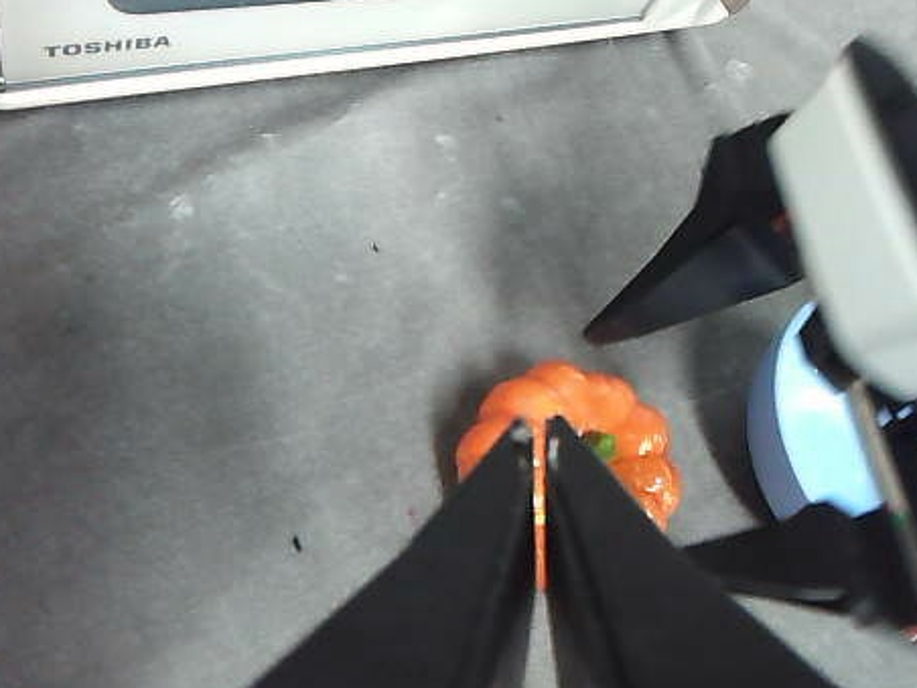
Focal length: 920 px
- What depth does the camera see the pumpkin seen at (627, 431) at? Give it in mm.
- 352 millimetres.
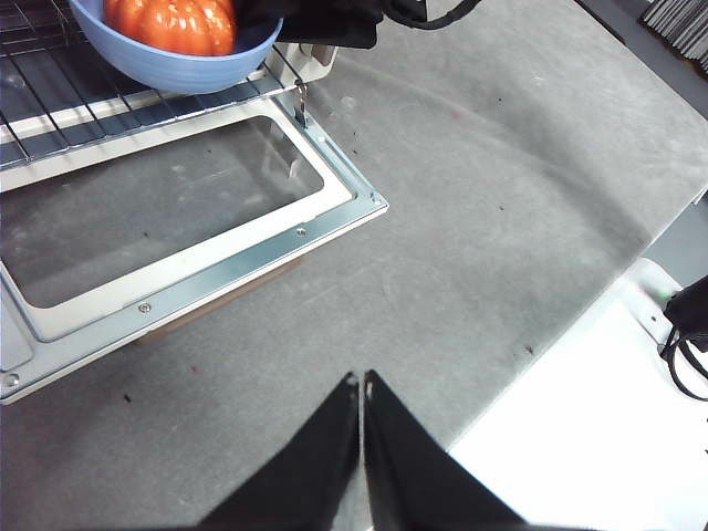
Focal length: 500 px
- What depth does the camera see the pumpkin seen at (183, 27) at? Give it in mm.
- 319 millimetres.
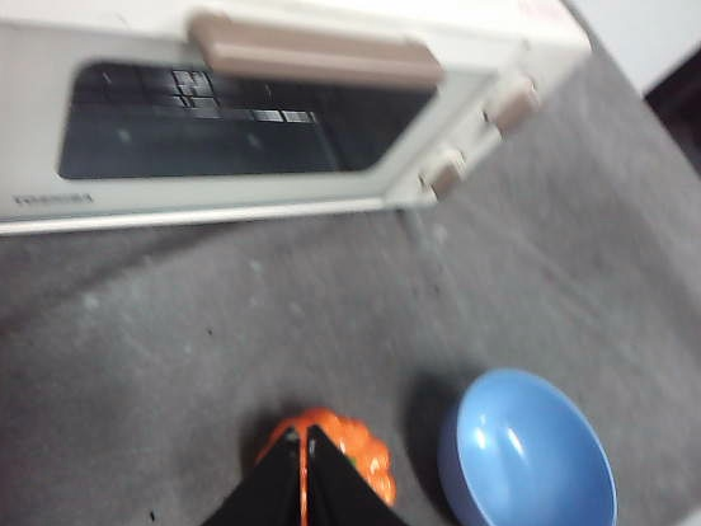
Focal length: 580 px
- What depth does the camera see the pumpkin seen at (352, 437) at? Give it in mm.
- 351 millimetres.
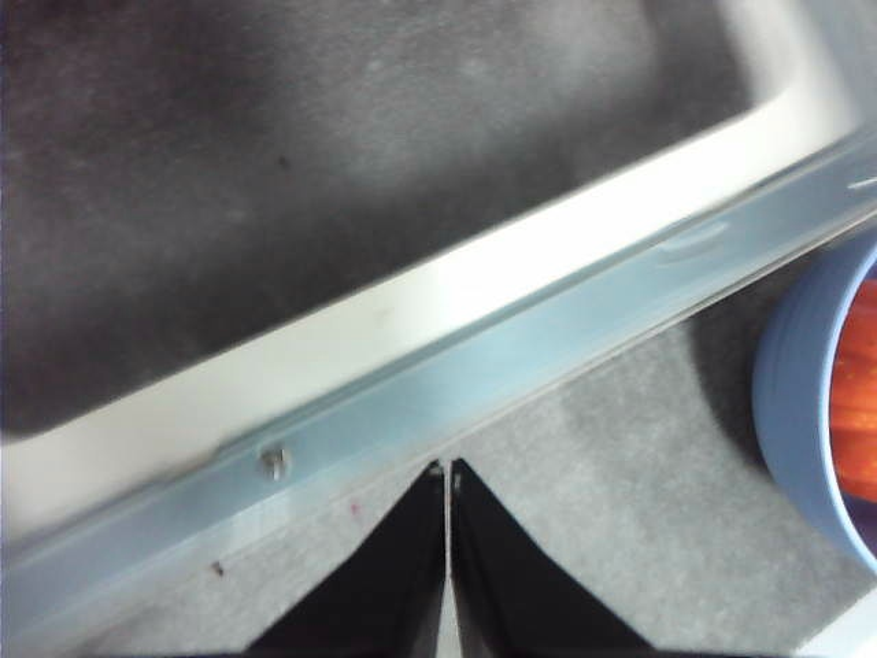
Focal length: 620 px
- What depth does the camera see the bowl seen at (802, 335) at? Give it in mm.
- 208 millimetres.
